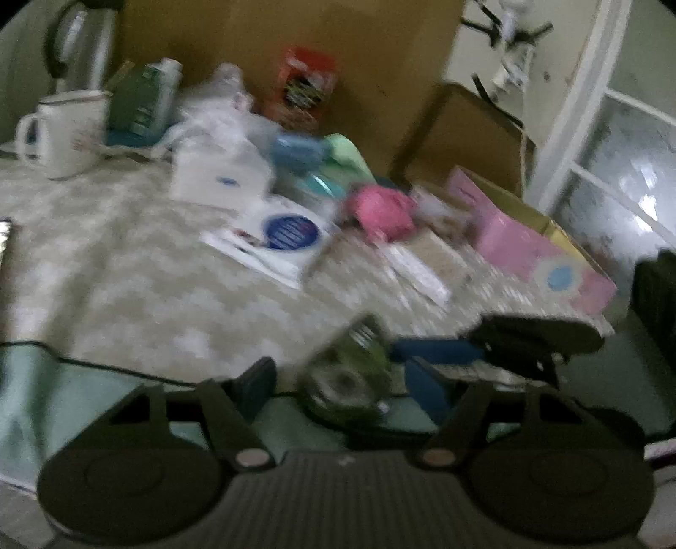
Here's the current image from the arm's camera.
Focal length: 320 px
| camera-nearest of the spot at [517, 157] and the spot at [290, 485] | the spot at [290, 485] |
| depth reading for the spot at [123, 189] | 21.0 centimeters |
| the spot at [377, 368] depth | 16.3 centimeters |
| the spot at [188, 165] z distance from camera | 21.8 centimeters |
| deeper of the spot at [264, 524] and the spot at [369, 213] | the spot at [369, 213] |
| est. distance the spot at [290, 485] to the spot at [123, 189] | 26.8 centimeters |
